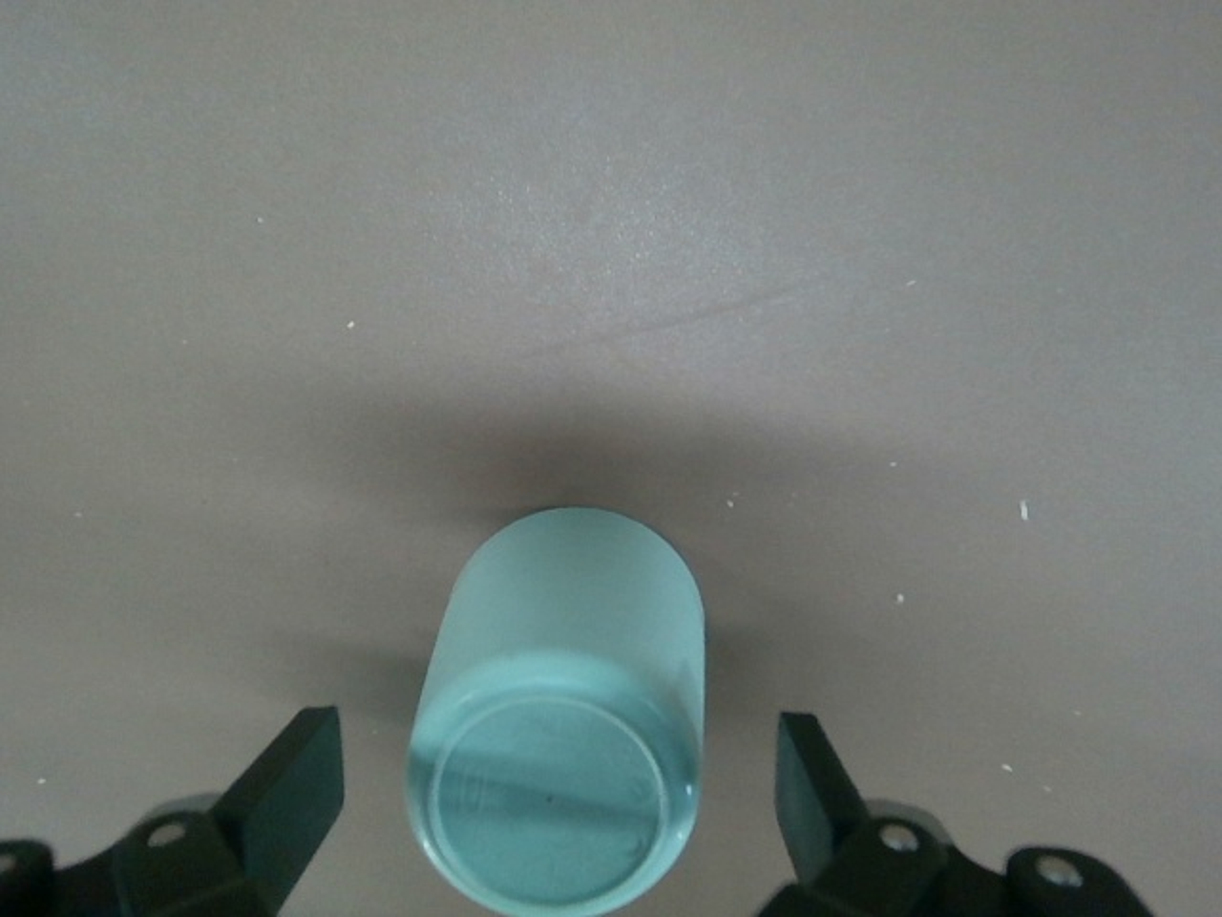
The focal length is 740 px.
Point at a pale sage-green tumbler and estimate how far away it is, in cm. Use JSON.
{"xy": [558, 734], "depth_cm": 13.2}
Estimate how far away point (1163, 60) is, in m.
0.191
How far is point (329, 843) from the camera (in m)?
0.229
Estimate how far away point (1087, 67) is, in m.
0.191
